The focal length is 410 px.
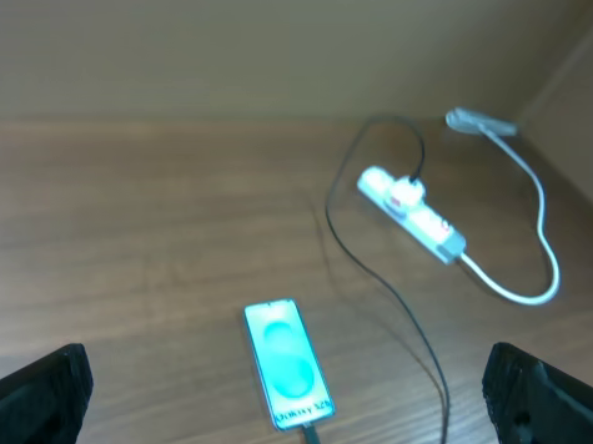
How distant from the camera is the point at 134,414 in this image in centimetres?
39.3

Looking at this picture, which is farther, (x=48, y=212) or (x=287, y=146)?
(x=287, y=146)

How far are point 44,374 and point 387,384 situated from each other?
47.0cm

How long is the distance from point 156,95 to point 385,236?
1.439 ft

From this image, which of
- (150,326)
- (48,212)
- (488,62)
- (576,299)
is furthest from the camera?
(488,62)

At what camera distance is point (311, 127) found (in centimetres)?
80.1

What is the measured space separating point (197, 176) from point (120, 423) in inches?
14.22

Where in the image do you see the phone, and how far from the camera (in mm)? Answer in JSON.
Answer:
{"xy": [289, 352], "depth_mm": 473}

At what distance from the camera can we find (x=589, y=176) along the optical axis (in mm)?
910

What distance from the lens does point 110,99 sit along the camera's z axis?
0.63 m

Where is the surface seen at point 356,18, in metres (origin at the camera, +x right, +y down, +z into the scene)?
(0.101, -0.344, 0.679)

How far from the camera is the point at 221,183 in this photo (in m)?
0.63

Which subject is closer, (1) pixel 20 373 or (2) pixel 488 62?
(1) pixel 20 373

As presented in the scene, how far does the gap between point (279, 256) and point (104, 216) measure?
241mm

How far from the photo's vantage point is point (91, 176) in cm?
57.2

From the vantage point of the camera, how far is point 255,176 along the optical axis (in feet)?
2.18

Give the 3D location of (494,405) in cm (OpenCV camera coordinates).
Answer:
(4.5, 4.2, 9.2)

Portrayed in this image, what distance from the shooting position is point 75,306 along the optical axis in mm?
446
